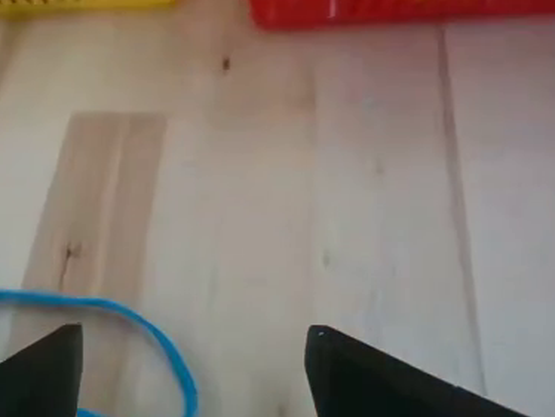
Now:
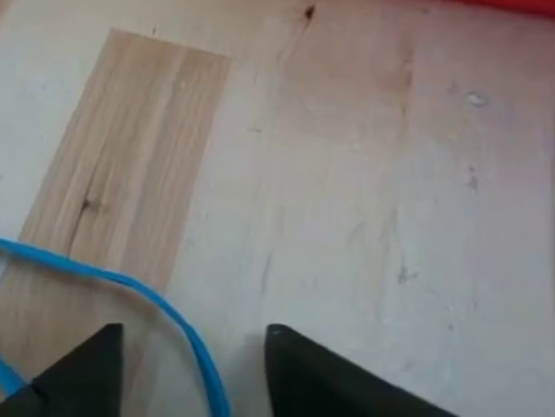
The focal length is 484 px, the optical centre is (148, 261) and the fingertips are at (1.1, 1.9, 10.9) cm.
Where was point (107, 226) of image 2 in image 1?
[87, 264]
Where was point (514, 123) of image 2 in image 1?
[406, 114]
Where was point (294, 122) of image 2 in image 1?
[224, 154]
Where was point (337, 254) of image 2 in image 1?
[270, 252]
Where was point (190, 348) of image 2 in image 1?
[161, 345]
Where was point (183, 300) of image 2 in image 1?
[151, 310]
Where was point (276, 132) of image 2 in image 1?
[210, 165]
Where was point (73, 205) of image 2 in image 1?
[59, 254]
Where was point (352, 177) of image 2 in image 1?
[275, 187]
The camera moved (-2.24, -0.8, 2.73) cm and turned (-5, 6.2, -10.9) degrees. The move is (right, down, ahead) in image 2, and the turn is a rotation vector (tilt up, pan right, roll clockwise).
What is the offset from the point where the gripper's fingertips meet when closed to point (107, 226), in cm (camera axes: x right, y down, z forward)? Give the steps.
Same point in image 1: (87, 264)
Lens distortion: small
With the camera's turn undone = (87, 264) rotated by (5, -6.2, 10.9) degrees = (37, 205)
Parallax in x = 37 - 107 = -70 px
Pixels from centre = 37 - 148 = -111 px
Depth = (focal length × move right - pixels from centre × move ahead) / parallax = (484 × (-2.24) - (-111) × 2.73) / (-70) = (-1084.16 - (-303.03)) / (-70) = -781.13 / (-70) = 11.2 cm
Right of the camera = (x - centre x) × depth / focal length = (107 - 148) × 11.2 / 484 = -0.9 cm
Down from the camera = (y - centre y) × depth / focal length = (226 - 261) × 11.2 / 484 = -0.8 cm
Offset = (right, down, depth) - fingertips = (-0.9, -0.8, 11.2) - (1.1, 1.9, 10.9) = (-2.0, -2.7, 0.3) cm
Between the fingers? no
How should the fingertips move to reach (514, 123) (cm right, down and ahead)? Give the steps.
Same point in image 1: (406, 114)
Lens distortion: small
With the camera's turn undone = (406, 114) rotated by (5, -6.2, 10.9) degrees = (374, 122)
Parallax in x = 374 - 514 = -140 px
Pixels from centre = 374 - 148 = 226 px
Depth = (focal length × move right - pixels from centre × move ahead) / parallax = (484 × (-2.24) - 226 × 2.73) / (-140) = (-1084.16 - 616.98) / (-140) = -1701.14 / (-140) = 12.2 cm
Right of the camera = (x - centre x) × depth / focal length = (514 - 148) × 12.2 / 484 = 9.2 cm
Down from the camera = (y - centre y) × depth / focal length = (123 - 261) × 12.2 / 484 = -3.5 cm
Offset = (right, down, depth) - fingertips = (9.2, -3.5, 12.2) - (1.1, 1.9, 10.9) = (8.1, -5.4, 1.3) cm
Between the fingers? no
